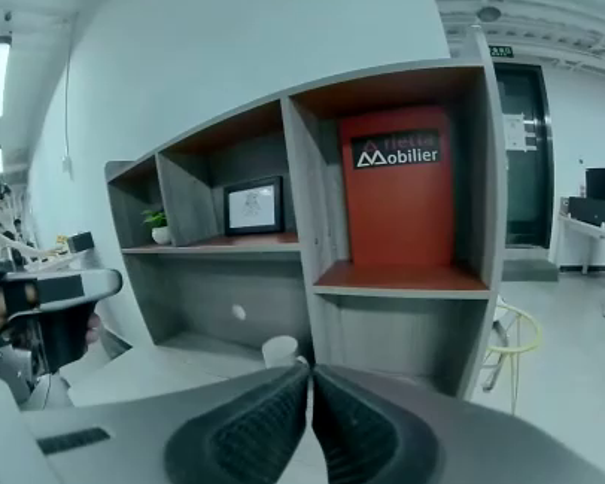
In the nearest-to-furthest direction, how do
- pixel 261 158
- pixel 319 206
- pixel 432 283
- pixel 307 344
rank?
pixel 432 283 → pixel 319 206 → pixel 261 158 → pixel 307 344

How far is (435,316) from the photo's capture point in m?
0.39

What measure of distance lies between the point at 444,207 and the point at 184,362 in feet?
2.50

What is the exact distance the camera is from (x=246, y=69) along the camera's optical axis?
1.429ft

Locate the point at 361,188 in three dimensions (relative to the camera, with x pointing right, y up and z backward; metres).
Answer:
(0.095, 0.088, -0.354)

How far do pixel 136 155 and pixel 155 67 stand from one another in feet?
0.98

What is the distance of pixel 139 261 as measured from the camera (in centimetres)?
64.2

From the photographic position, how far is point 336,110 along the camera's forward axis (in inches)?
13.12

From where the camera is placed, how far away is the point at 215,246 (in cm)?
40.8

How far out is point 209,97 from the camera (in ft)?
1.60

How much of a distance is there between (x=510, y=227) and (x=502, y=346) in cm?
241.1

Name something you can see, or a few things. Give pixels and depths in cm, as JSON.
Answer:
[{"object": "red book", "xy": [395, 192], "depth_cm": 33.4}]

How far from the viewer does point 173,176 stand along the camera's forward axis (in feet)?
1.47

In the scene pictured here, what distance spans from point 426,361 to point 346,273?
298mm

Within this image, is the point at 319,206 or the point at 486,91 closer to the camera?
the point at 486,91

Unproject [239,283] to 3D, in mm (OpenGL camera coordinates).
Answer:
(-171, -112, -590)

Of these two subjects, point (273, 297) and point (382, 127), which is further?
point (273, 297)

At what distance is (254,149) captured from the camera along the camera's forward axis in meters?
0.46
